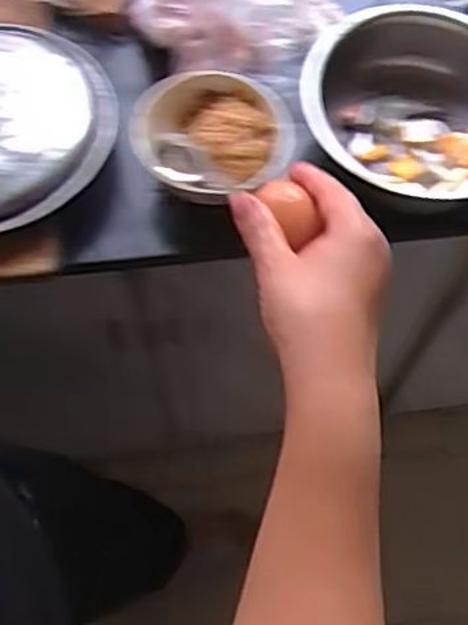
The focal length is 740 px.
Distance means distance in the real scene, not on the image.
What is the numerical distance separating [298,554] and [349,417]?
65mm

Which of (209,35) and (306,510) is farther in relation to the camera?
(209,35)

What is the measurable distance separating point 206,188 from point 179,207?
4.9cm

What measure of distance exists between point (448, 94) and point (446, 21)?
71 millimetres

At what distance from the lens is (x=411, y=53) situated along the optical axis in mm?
739

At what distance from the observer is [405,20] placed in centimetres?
72.9

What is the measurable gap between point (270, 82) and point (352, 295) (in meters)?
0.467

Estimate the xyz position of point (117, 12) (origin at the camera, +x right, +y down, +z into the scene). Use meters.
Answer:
(-0.123, -0.320, 0.805)

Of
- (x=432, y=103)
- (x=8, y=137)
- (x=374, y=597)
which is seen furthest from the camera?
(x=432, y=103)

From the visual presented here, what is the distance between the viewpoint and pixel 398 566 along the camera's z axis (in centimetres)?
133.0

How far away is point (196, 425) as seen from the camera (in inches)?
50.54

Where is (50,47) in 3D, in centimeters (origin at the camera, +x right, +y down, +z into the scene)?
(-17.7, -26.0, 74.3)

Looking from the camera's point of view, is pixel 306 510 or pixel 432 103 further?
pixel 432 103

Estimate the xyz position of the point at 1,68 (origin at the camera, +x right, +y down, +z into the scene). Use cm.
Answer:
(-21.5, -22.9, 71.6)

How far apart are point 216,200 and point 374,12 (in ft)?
0.853

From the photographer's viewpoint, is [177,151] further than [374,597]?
Yes

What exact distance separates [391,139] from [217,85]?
0.181 metres

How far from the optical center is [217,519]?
4.410 feet

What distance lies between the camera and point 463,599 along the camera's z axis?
1.301 meters

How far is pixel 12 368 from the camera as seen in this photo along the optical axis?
1.075 metres

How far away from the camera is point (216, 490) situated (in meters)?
1.348

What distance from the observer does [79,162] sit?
2.233ft

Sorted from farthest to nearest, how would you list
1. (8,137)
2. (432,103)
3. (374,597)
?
(432,103) > (8,137) > (374,597)
